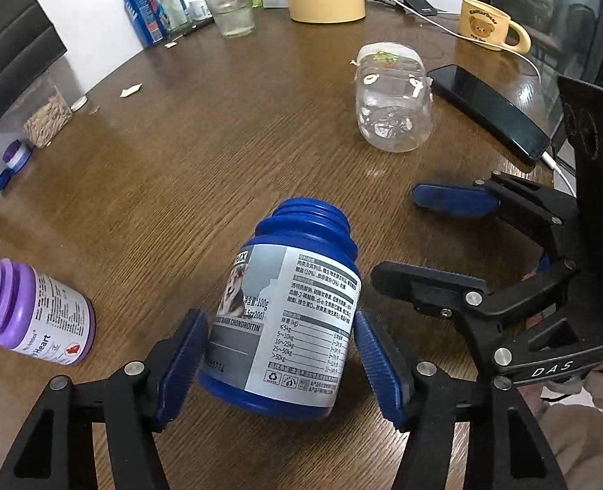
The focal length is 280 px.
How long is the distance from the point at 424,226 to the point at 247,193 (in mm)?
134

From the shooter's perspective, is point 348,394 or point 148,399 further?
point 348,394

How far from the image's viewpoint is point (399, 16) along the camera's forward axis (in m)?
0.389

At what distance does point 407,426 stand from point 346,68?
34.7cm

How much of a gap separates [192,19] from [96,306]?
0.654m

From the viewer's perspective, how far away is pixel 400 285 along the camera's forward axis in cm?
12.0

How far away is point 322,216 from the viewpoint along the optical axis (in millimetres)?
124

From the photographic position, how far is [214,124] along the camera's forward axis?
0.257 metres

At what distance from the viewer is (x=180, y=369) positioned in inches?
3.14

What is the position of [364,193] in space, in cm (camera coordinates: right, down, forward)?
(4.7, -3.8, 20.0)

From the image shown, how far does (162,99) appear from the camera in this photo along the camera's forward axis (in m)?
0.304

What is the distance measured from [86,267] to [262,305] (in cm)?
19.9

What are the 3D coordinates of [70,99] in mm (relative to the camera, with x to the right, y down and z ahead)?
(-492, -317, 383)

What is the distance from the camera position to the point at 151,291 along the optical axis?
0.591 ft

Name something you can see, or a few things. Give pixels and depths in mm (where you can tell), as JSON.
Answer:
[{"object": "glass", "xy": [232, 12]}, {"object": "blue open-mouthed bottle", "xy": [286, 316], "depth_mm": 101}, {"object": "black phone", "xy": [488, 109], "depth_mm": 215}, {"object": "yellow mug", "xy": [490, 27]}, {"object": "purple bottle", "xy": [32, 311]}]

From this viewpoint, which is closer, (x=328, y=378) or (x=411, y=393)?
(x=411, y=393)

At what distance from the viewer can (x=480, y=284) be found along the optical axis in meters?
0.099
